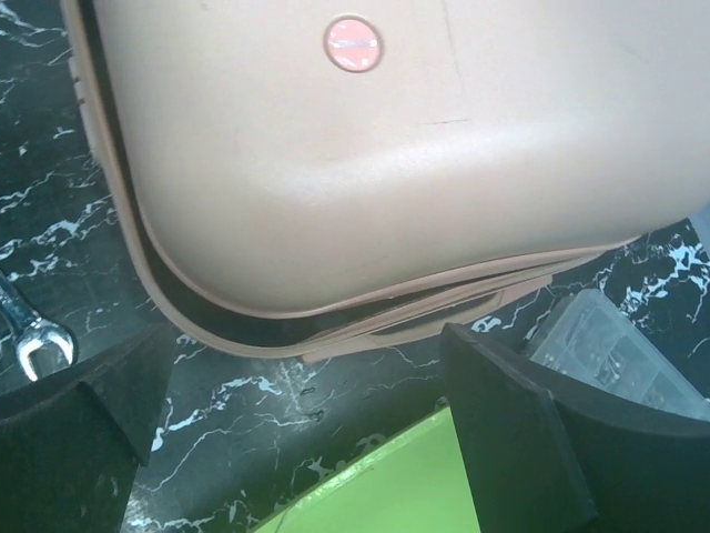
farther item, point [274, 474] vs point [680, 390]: point [680, 390]
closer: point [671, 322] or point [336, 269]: point [336, 269]
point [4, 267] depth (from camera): 35.0 cm
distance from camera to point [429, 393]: 43.9 cm
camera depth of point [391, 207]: 22.6 cm
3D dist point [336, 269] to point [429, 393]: 24.9 cm
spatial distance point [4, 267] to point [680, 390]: 59.8 cm
